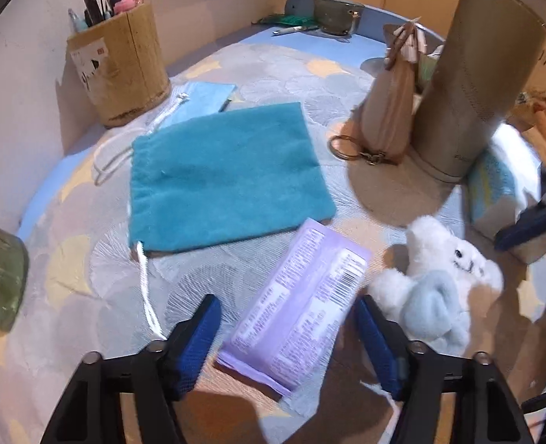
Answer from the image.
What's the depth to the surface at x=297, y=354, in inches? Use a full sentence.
The camera sees the surface at x=297, y=354 at a depth of 3.6 in.

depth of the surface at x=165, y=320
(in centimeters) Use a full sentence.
Along the camera's viewing axis, the surface at x=165, y=320 is 11.2 cm out.

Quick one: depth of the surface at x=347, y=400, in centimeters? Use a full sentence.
Along the camera's viewing axis, the surface at x=347, y=400 is 9.2 cm out.

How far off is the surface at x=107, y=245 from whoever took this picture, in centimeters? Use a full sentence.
The surface at x=107, y=245 appears at a camera distance of 12.9 cm.

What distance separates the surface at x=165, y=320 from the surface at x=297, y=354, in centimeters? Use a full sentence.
The segment joining the surface at x=165, y=320 and the surface at x=297, y=354 has a length of 7.1 cm.

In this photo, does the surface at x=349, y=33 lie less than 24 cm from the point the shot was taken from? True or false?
False

